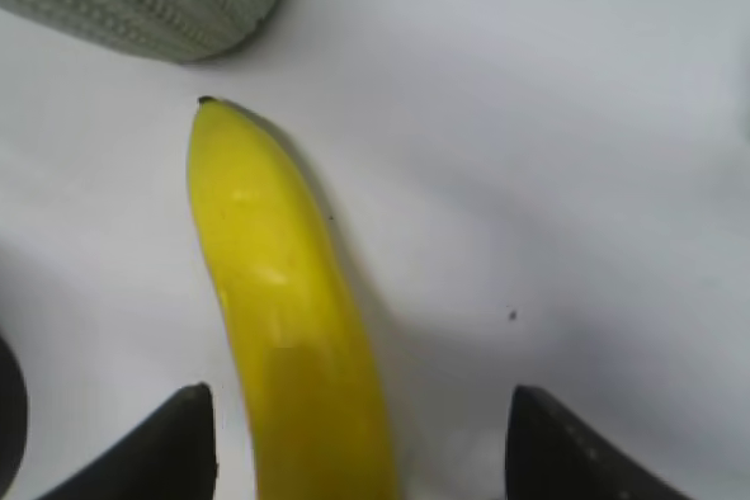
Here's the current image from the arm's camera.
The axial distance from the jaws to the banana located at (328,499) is 0.021 meters.
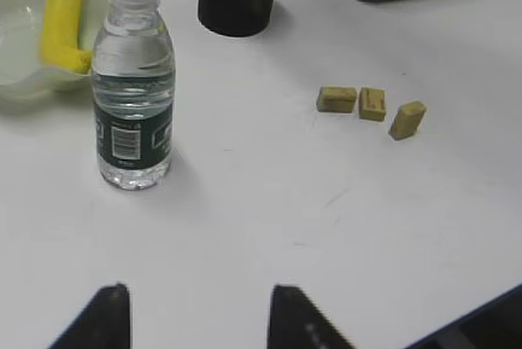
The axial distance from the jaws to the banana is 0.430 meters.
